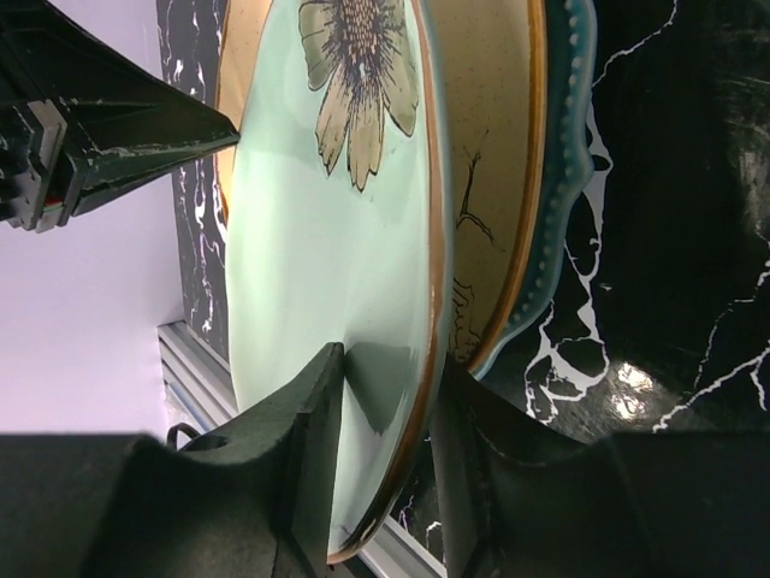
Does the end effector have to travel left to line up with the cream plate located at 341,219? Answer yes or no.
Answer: yes
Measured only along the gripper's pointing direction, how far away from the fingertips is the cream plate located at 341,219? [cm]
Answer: The cream plate located at 341,219: 3.6 centimeters.
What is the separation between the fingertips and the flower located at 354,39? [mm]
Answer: Estimated at 98 millimeters.
